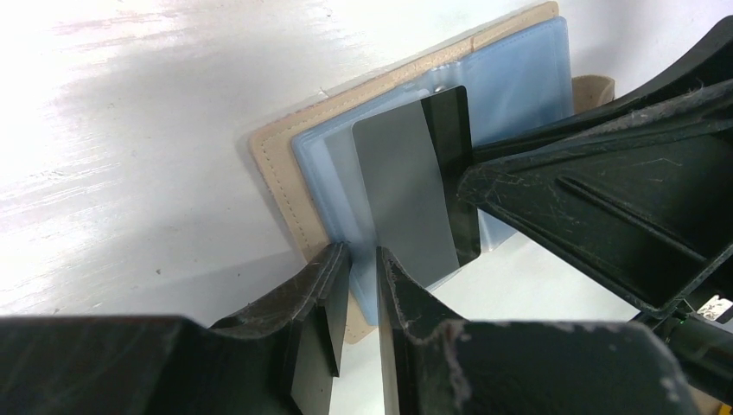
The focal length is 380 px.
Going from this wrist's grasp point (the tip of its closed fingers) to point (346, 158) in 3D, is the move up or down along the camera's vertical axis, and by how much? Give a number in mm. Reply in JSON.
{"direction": "up", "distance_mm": 36}

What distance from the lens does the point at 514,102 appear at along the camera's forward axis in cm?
17.6

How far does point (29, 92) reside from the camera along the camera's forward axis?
3.76 inches

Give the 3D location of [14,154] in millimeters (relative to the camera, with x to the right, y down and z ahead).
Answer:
(-93, -15, 97)

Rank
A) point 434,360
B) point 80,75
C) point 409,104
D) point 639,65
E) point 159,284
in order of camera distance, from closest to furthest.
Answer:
point 434,360
point 80,75
point 159,284
point 409,104
point 639,65

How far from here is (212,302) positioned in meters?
0.134

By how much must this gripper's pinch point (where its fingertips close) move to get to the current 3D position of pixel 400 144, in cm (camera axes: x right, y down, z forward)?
(1.6, -4.3, 0.1)

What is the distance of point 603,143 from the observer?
4.90 inches

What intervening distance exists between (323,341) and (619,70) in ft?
0.780

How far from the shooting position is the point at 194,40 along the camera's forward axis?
0.111m

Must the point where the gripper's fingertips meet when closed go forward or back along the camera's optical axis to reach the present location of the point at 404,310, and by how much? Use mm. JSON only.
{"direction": "back", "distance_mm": 69}

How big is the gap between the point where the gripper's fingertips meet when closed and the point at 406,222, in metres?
0.026

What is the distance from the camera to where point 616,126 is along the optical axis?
0.419 ft

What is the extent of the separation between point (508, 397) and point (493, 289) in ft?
0.660

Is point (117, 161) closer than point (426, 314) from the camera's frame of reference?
No

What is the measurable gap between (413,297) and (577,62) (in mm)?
183

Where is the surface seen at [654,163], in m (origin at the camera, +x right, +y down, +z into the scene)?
(0.092, -0.016, 0.121)

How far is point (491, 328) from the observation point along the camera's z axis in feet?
0.106

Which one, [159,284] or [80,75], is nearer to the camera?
[80,75]

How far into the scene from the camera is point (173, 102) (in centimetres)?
11.2

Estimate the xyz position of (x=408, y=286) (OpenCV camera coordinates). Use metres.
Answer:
(0.009, 0.019, 0.097)

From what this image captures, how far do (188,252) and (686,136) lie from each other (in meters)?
0.163

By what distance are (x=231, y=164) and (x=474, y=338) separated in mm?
112

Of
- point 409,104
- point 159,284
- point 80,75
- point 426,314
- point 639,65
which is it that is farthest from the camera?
point 639,65

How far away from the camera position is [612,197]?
0.423 ft

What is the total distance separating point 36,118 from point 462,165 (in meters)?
0.146

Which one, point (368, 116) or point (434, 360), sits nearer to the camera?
point (434, 360)
